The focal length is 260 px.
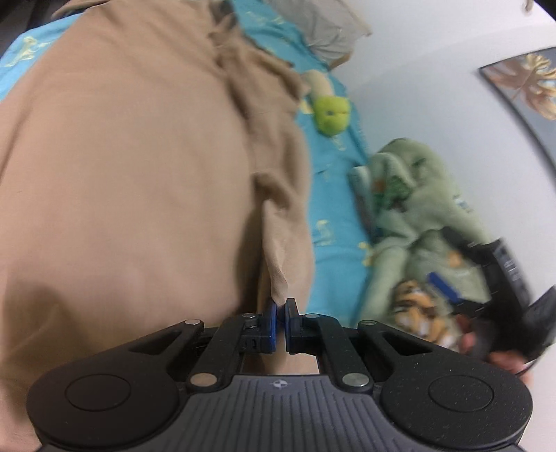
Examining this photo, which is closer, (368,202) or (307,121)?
(307,121)

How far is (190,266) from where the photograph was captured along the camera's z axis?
0.601ft

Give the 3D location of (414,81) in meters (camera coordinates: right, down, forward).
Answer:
(0.700, -0.834, 1.034)

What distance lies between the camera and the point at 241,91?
0.296 meters

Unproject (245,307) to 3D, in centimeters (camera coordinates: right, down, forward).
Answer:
(-2.9, 5.6, 21.0)

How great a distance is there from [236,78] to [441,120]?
104.3 centimetres

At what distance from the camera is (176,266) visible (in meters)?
0.174

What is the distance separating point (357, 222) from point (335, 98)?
0.318m

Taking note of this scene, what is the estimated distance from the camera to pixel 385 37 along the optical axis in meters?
0.982

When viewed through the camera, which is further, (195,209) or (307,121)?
(307,121)

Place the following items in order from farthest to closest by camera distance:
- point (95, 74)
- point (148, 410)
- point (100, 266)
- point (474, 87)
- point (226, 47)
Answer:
point (474, 87)
point (226, 47)
point (95, 74)
point (100, 266)
point (148, 410)

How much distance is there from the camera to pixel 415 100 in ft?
3.344

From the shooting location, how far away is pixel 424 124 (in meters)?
0.966

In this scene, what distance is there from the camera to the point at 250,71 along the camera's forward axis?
1.075 ft

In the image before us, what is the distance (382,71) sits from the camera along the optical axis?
1.196 meters

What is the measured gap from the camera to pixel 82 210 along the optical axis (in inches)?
5.04

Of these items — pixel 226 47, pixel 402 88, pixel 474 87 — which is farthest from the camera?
pixel 402 88

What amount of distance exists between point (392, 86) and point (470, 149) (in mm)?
605

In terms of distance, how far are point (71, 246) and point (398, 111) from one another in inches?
53.70

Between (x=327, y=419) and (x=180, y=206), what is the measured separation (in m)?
0.186

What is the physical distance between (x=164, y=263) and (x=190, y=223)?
0.140 feet

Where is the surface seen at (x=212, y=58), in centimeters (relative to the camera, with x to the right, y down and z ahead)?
(-9.2, -24.5, 27.7)
